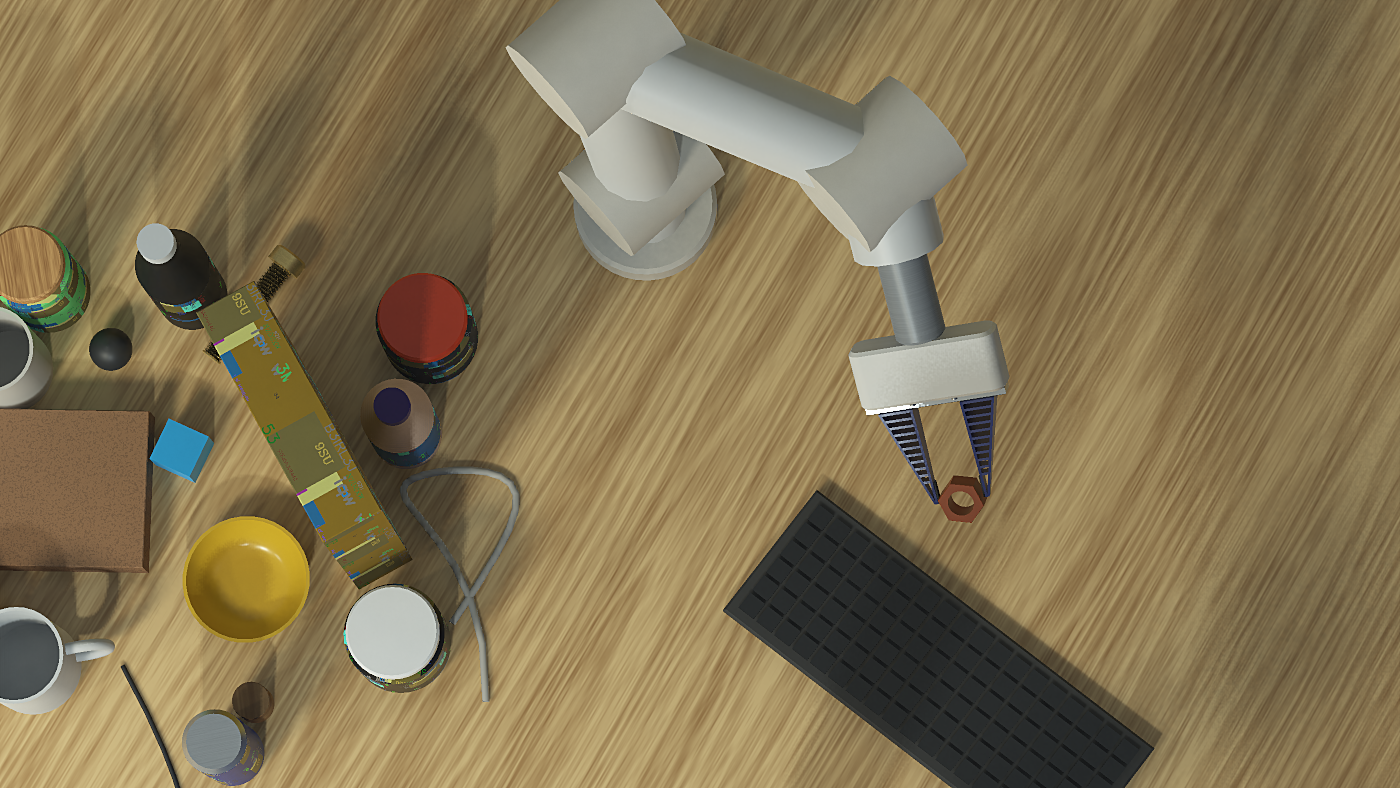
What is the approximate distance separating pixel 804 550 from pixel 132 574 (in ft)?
1.88

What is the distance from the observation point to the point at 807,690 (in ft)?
11.83

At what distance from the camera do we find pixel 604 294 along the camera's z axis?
3665 mm

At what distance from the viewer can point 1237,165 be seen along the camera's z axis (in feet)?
12.06

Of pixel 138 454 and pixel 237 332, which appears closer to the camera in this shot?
pixel 237 332

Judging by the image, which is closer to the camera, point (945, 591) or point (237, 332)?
point (237, 332)

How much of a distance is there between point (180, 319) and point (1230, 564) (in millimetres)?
914

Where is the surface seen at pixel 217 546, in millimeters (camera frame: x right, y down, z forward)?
(-409, 129, 3620)

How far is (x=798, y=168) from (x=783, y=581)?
1.593ft

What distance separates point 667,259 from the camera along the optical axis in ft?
11.92

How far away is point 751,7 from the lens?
370.5 cm

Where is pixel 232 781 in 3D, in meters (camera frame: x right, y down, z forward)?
(-0.389, 0.322, 3.552)

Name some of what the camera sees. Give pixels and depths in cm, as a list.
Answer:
- bowl [246, 579]: 362.4 cm
- block [182, 450]: 360.9 cm

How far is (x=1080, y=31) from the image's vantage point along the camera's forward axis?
369.8 cm

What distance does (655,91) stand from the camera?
10.531 feet

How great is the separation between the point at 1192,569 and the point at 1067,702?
159 millimetres

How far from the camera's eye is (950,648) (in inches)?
141.47
